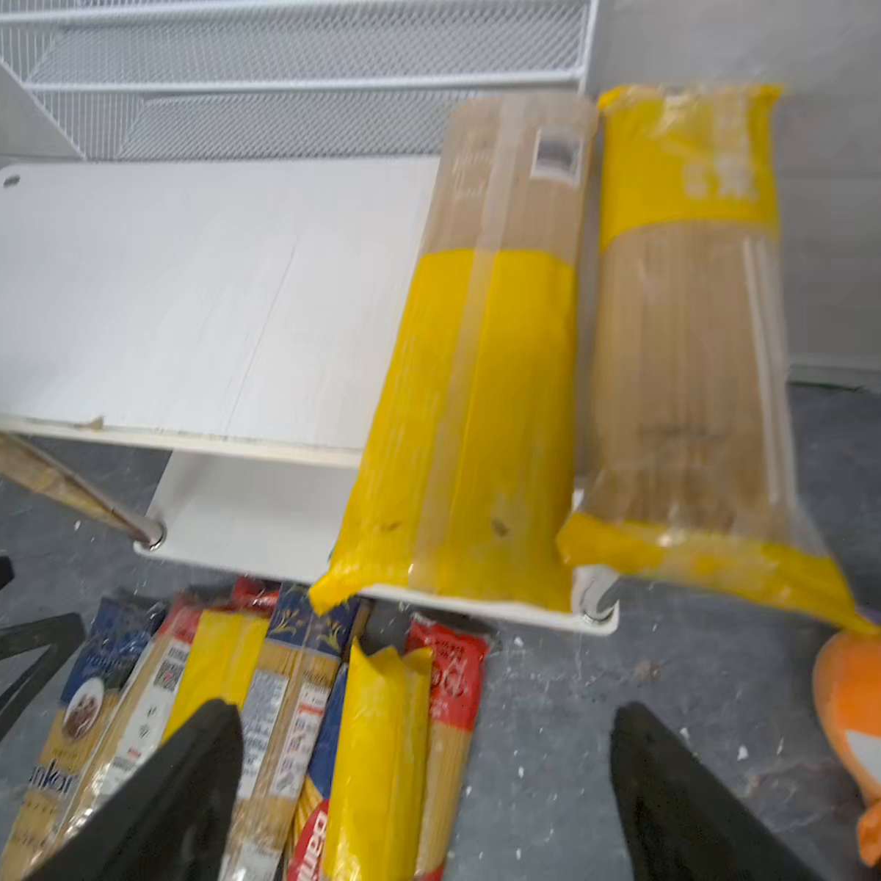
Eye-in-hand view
Answer right or left: which side of the yellow-ended spaghetti bag located at (462, 493) is the gripper on in the image?
left
What camera-frame translation would place the yellow-ended spaghetti bag located at (462, 493) exactly where the white top board located at (173, 304) is (left/right, up/down, forward/back)?
15.6 centimeters left; 9.0 centimeters up; 10.6 centimeters forward
The white label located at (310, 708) stays put; to reach it, must the white top board located at (173, 304) move farther from the camera or closer to it?
farther
Which way across the photo must the white top board located at (173, 304) be dragged so that it reaches the white label? Answer right or left.
right
Tell me if the white top board located at (173, 304) is up or down from the white label in this photo.
up
